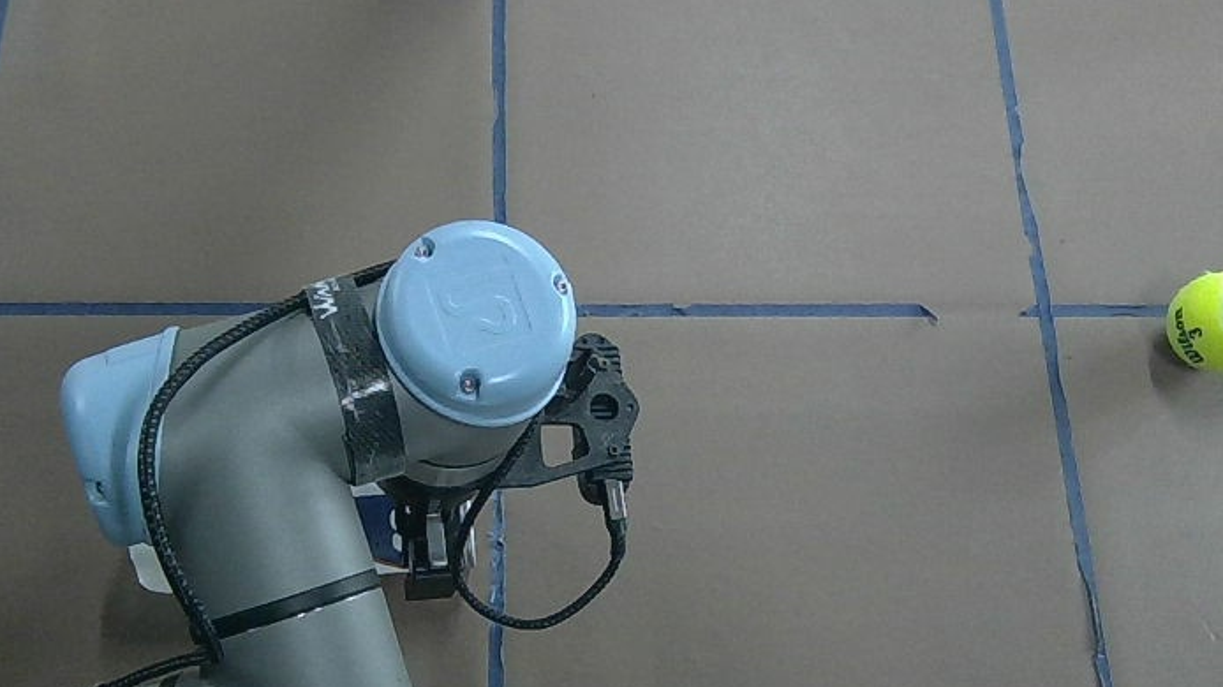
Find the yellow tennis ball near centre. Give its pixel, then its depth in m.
(1216, 321), 0.836 m
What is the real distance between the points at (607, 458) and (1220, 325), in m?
0.49
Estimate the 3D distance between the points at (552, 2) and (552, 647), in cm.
52.5
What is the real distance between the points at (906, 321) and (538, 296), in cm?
51.3
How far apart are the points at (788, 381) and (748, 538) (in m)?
0.12
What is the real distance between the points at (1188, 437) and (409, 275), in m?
0.65
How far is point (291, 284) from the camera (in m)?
0.90
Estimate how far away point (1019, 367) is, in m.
0.89
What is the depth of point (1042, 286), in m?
0.90
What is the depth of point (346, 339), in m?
0.46
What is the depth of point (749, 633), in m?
0.81
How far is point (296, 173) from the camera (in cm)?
93.8
